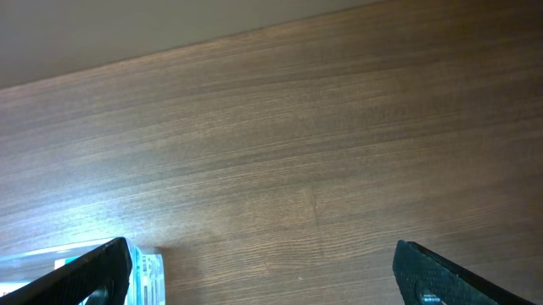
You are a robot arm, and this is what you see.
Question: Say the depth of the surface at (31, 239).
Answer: 38.5 cm from the camera.

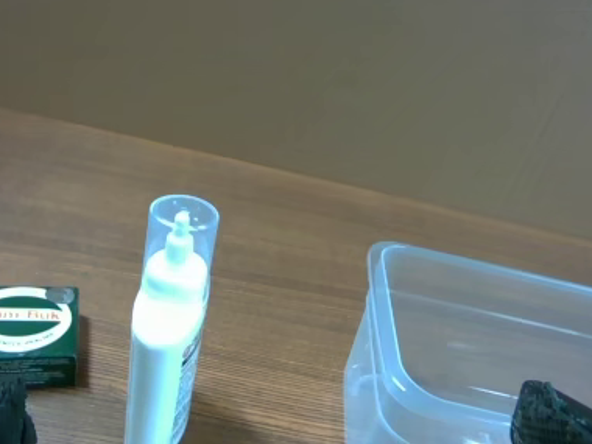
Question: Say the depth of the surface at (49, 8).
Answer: 53.1 cm from the camera.

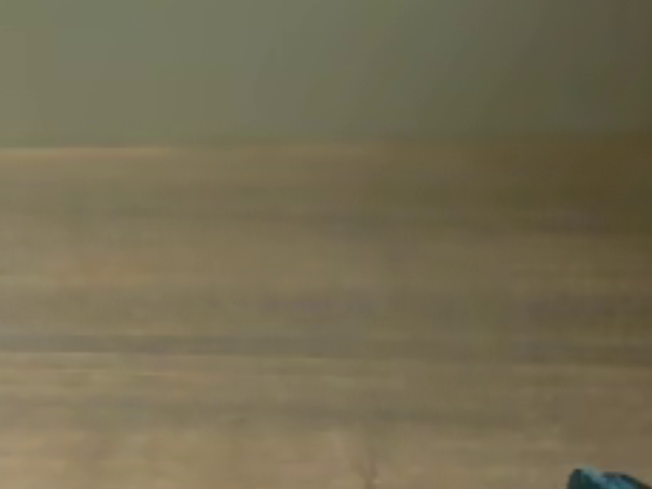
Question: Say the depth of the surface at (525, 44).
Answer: 62.1 cm from the camera.

